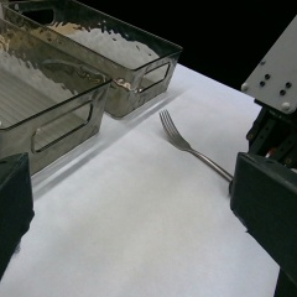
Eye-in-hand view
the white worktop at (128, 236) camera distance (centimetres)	24.5
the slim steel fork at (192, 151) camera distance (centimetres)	36.8
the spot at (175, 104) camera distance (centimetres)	45.5
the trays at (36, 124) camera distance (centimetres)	21.8
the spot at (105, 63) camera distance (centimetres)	33.6
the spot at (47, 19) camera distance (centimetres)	51.5
